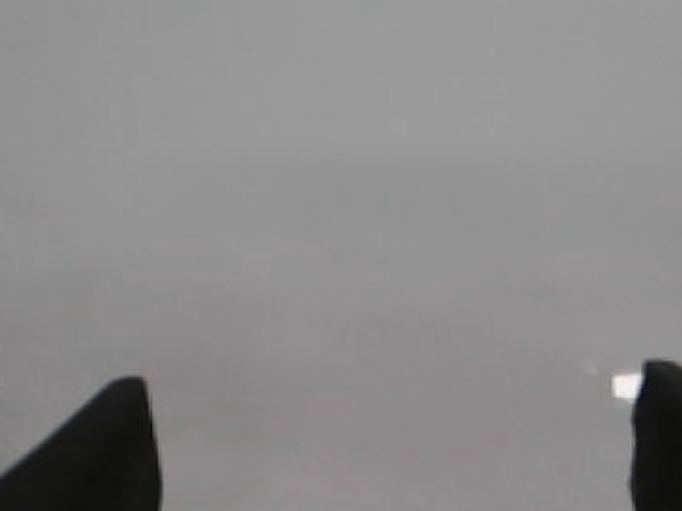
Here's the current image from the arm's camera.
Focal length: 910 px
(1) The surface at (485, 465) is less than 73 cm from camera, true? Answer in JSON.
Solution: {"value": true}
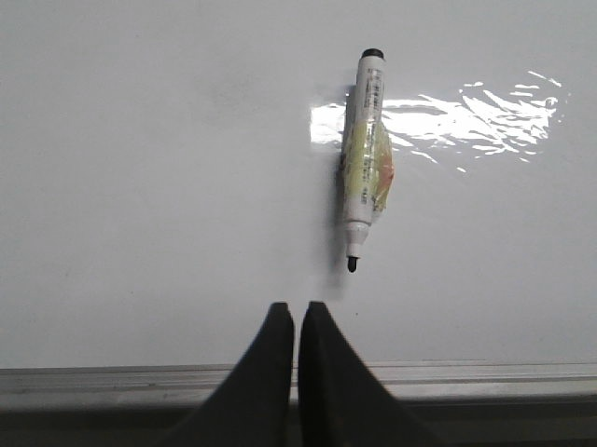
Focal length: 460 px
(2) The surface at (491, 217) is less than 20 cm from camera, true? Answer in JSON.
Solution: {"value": false}
